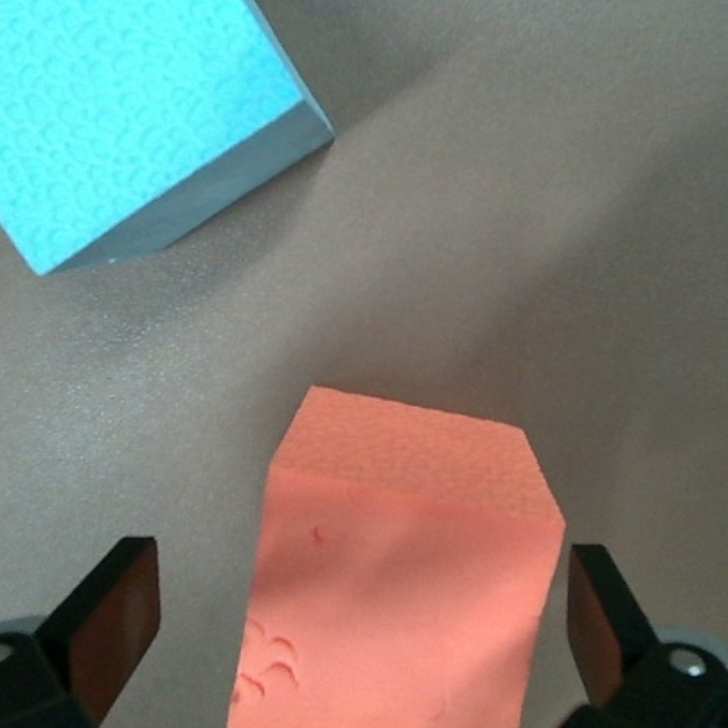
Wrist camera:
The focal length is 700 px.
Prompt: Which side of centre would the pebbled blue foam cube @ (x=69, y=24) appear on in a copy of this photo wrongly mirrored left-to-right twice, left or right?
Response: Left.

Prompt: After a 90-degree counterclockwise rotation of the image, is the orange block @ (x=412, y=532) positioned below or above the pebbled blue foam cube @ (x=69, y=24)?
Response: Above.

